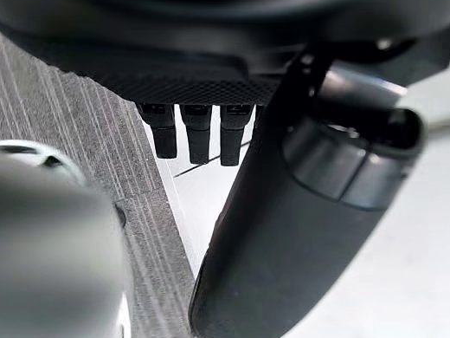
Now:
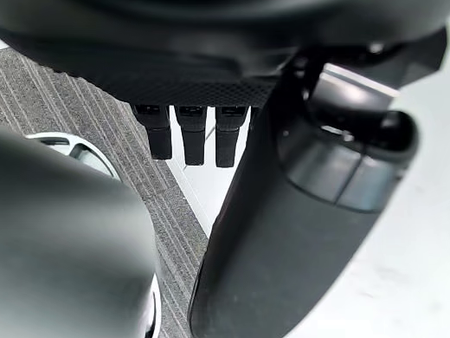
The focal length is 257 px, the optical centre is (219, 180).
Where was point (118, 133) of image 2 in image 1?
[111, 124]
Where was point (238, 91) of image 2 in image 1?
on the gripper
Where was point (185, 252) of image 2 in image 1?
[159, 257]
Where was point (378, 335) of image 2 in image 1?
out of view
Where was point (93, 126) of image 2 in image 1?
[87, 112]
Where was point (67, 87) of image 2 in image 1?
hidden
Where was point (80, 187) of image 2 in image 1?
moved
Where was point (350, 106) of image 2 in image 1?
moved
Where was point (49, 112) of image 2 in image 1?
[42, 88]
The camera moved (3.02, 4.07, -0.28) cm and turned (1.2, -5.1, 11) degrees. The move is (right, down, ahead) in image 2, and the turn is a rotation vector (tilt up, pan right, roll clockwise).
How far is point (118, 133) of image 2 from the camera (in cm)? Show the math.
In image 1: (111, 124)
Lens distortion: small
Corrected for the turn = (111, 124) rotated by (-1.2, 5.1, -11) degrees = (129, 150)
Shift in y = 150 − 133 = 17 px
Pixels from centre = 150 − 180 = -30 px
Depth = (focal length × move down − pixels from centre × move ahead) / shift = (257 × 4.07 − (-30) × (-0.28)) / 17 = (1045.99 − 8.4) / 17 = 1037.59 / 17 = 61.0 cm
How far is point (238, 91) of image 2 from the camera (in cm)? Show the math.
In image 1: it moves with the camera, so can't triangulate
Depth by eye ≈ 7.2 cm
